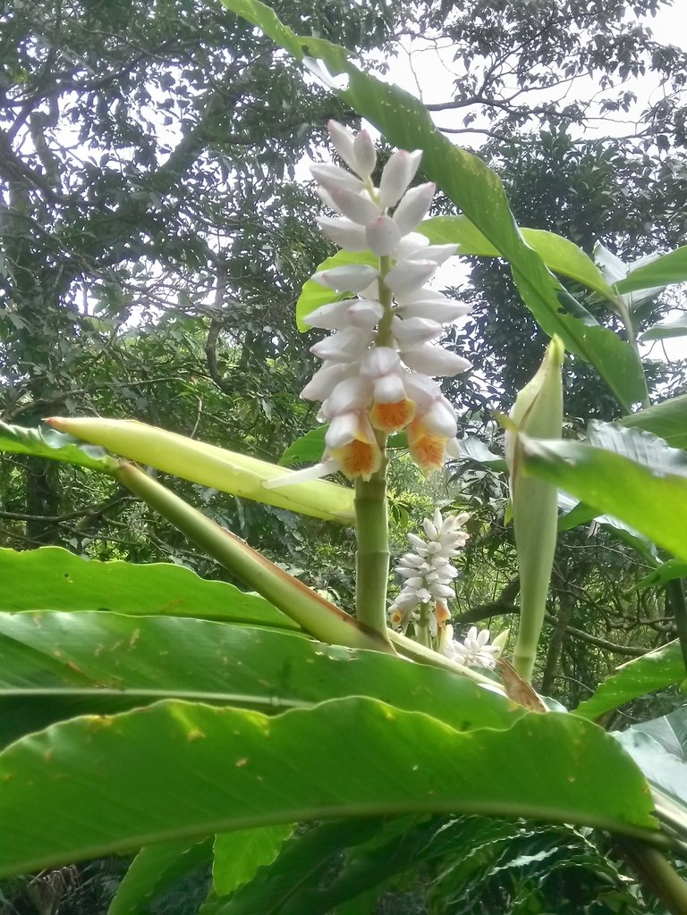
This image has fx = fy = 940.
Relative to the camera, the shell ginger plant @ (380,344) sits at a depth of 0.613 m.
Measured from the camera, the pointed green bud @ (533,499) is 0.611 m away.
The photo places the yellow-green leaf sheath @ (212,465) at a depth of 0.603 m.
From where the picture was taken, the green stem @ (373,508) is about 0.583 m away.
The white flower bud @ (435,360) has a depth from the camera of 0.619 m.
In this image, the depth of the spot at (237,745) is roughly 0.469 m.
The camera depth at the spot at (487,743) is 0.486 m.
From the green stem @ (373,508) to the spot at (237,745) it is 0.175 m.
